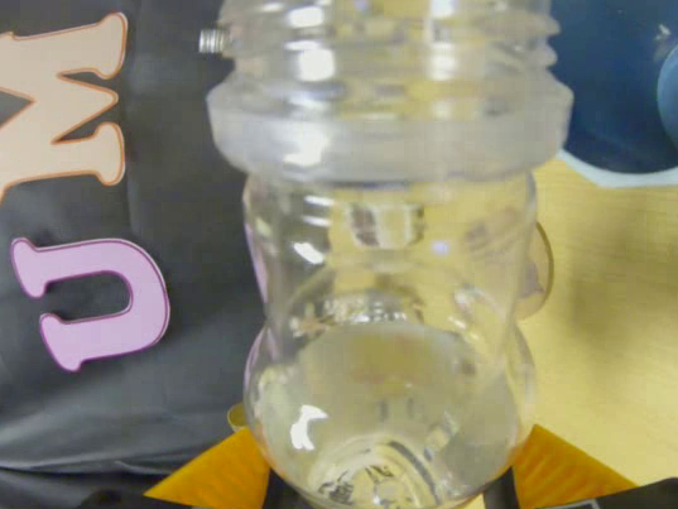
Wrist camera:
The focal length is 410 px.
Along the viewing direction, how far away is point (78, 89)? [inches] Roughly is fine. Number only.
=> 22
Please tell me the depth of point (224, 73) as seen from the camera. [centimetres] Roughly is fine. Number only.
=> 64
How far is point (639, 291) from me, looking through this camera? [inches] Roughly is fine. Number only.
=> 7
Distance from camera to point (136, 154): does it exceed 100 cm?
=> nope
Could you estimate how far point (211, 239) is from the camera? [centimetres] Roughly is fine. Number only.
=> 72
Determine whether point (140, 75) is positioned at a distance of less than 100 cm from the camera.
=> yep
